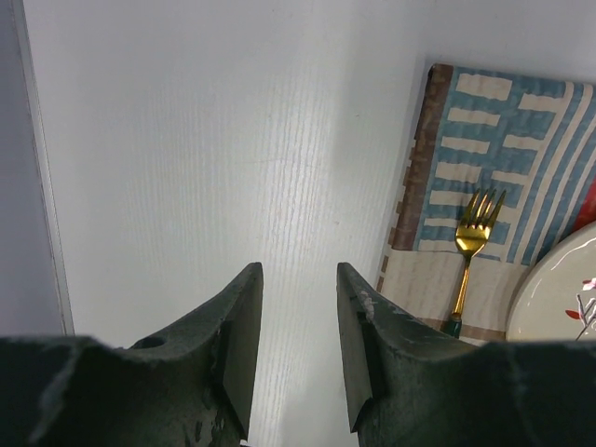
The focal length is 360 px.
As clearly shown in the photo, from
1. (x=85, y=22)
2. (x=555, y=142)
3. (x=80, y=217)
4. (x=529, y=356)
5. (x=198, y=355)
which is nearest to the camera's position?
(x=529, y=356)

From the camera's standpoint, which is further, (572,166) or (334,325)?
(334,325)

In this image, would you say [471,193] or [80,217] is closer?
[471,193]

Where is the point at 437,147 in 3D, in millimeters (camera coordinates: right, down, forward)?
(90, -51, 244)

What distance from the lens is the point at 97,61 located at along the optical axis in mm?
266

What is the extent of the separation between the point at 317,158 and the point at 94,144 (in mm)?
181

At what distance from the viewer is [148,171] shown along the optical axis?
292 millimetres

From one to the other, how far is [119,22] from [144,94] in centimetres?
4.9

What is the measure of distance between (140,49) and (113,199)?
124 millimetres

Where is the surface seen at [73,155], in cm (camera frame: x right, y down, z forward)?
(-19.0, -5.6, 29.7)

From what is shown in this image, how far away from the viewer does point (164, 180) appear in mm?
293

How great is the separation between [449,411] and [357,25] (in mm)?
240

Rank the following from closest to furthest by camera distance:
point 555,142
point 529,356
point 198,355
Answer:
1. point 529,356
2. point 198,355
3. point 555,142

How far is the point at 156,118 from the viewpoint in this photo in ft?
0.901

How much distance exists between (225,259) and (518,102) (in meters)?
0.243

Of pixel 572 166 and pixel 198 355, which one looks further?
pixel 572 166

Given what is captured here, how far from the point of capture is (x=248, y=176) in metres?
0.280

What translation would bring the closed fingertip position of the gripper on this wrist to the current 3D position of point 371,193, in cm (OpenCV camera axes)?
(5.2, -4.1, 12.1)

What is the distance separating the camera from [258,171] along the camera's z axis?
27.8cm

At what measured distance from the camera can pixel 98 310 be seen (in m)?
0.355

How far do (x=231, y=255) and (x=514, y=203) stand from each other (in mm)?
221

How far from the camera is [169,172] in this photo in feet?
0.951

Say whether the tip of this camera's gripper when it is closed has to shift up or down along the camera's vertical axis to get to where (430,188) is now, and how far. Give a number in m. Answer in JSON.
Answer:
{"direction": "up", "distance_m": 0.043}

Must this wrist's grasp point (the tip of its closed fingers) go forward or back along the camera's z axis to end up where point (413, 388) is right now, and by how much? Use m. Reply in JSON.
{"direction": "back", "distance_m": 0.101}

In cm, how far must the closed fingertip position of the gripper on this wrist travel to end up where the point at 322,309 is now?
17.5

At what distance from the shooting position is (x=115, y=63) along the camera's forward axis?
26.4 cm

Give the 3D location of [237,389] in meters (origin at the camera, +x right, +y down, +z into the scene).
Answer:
(-0.016, 0.040, 0.086)
